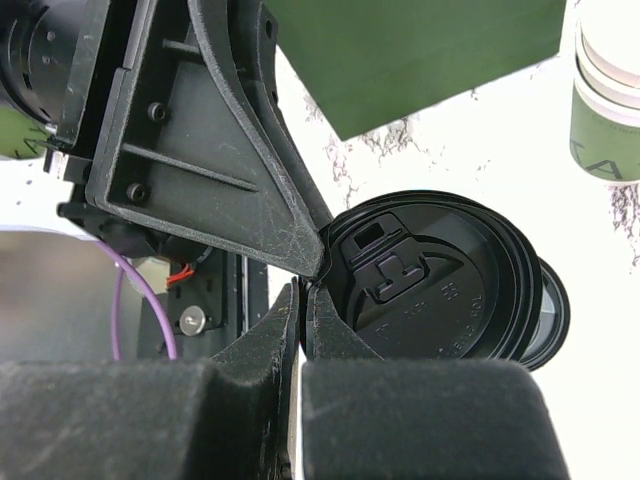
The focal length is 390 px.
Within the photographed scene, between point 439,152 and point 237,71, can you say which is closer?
point 237,71

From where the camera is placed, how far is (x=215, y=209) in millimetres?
144

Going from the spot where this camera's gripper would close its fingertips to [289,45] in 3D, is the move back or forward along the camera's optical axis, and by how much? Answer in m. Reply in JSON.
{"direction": "forward", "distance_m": 0.146}

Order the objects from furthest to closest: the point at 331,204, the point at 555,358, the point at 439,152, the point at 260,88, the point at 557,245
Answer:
the point at 331,204 → the point at 439,152 → the point at 557,245 → the point at 555,358 → the point at 260,88

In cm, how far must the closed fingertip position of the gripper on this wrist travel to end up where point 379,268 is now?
3.0

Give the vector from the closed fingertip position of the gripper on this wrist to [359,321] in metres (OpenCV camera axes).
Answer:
(0.021, 0.012, 0.006)

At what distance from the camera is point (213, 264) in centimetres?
40.9

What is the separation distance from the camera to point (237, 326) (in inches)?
15.13

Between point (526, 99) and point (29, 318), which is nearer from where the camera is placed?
point (526, 99)

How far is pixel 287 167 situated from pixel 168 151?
45 millimetres

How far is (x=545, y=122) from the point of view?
0.327 m

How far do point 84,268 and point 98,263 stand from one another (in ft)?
0.086

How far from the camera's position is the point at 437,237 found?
0.150 meters

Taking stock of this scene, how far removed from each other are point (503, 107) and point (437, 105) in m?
0.059

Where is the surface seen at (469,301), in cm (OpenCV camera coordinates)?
(5.7, 2.3, 15.1)

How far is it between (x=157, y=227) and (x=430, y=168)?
27.3 centimetres

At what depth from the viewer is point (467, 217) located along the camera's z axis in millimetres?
146

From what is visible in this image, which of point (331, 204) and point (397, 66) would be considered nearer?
point (397, 66)

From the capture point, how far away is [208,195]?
145 millimetres

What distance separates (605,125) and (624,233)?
97 millimetres

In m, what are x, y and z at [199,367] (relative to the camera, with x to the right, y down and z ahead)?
(-0.011, 0.011, 0.035)

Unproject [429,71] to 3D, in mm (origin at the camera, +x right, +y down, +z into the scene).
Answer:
(92, -147, 336)

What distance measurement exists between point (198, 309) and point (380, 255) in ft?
0.960

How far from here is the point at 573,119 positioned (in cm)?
26.1

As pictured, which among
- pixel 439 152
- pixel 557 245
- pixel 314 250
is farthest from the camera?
pixel 439 152

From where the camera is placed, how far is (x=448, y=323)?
15.3 centimetres

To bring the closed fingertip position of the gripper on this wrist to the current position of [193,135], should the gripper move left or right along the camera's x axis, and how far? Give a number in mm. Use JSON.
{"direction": "left", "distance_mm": 41}
